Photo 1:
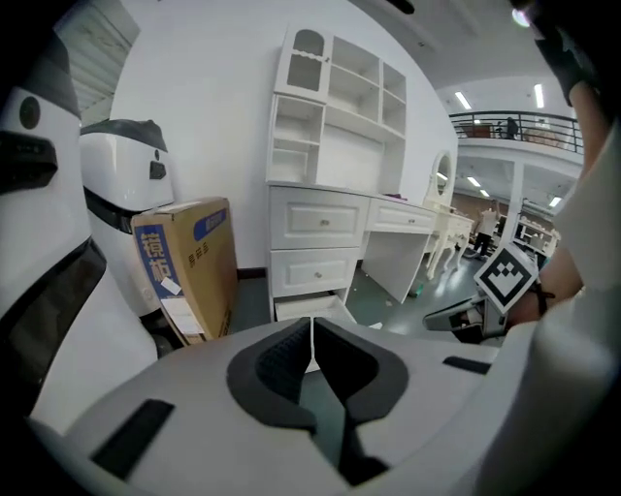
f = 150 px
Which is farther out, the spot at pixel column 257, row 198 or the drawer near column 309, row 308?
The spot at pixel column 257, row 198.
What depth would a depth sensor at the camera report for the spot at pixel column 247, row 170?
84.7 cm.
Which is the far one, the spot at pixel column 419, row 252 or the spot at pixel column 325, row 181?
The spot at pixel column 325, row 181.
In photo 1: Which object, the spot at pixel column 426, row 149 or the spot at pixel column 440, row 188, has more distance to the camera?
The spot at pixel column 440, row 188.
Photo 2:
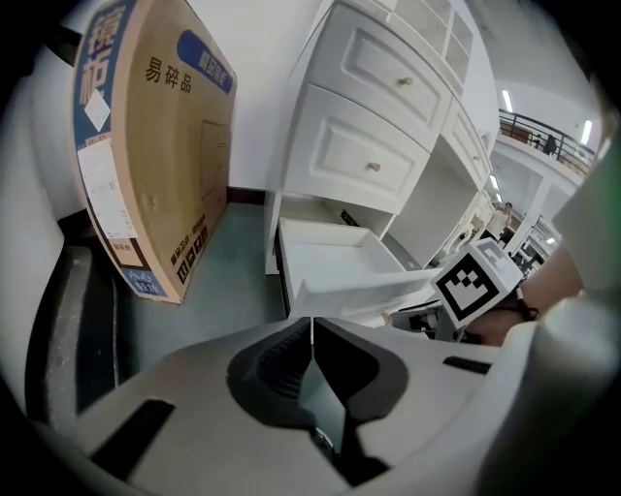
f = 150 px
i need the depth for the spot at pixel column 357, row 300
19.0 cm.
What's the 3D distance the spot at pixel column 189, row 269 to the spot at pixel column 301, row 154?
44.2 cm.
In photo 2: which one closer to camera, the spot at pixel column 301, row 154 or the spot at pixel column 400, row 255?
The spot at pixel column 301, row 154.
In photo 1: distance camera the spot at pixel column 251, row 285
106.7 cm.
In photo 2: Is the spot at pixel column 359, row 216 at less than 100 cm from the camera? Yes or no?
Yes.
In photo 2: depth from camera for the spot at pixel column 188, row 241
35.5 cm.
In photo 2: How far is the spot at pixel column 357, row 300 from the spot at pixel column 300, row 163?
26.9 cm.
